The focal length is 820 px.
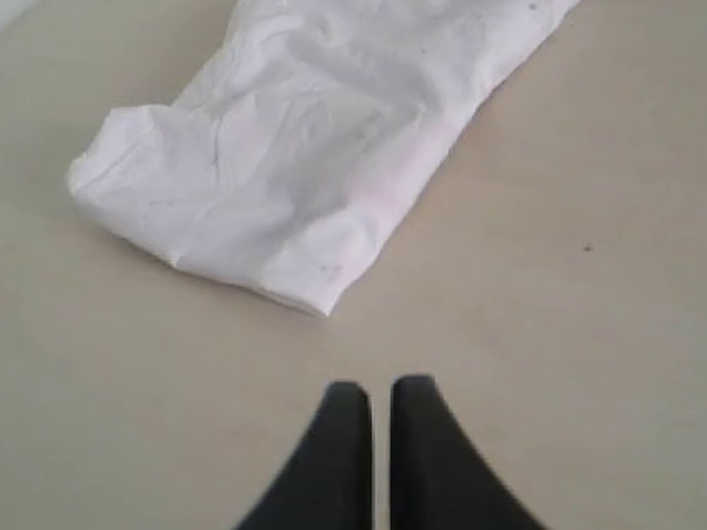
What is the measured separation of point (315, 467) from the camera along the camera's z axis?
9.3 centimetres

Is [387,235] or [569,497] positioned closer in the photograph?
[569,497]

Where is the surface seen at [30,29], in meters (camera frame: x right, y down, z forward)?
(-0.345, -0.253, 0.882)

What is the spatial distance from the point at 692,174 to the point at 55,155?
1.605ft

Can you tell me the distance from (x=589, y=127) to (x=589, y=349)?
0.162 m

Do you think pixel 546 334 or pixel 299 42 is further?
pixel 299 42

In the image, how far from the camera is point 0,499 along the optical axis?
0.446m

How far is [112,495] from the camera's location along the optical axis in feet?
1.387

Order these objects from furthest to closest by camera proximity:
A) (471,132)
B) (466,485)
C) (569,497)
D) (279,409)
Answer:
(471,132)
(279,409)
(569,497)
(466,485)

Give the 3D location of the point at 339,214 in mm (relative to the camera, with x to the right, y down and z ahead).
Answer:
(-8, -28, 454)

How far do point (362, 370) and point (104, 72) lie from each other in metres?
0.465

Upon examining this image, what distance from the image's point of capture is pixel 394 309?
0.443m

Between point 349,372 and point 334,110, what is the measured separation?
17.9 centimetres

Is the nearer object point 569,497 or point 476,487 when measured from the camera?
point 476,487

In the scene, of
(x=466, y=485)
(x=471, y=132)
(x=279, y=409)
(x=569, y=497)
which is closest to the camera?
(x=466, y=485)

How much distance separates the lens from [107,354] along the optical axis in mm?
494

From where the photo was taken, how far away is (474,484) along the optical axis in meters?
0.088

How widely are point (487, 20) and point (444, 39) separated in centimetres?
3.3

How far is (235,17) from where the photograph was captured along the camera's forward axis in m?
0.624

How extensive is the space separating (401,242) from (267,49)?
0.202 m

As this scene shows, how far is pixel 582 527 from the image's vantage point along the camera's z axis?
33.4 centimetres

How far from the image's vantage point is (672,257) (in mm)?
406

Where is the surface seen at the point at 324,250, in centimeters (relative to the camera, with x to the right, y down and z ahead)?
(-1.6, -0.8, 44.7)
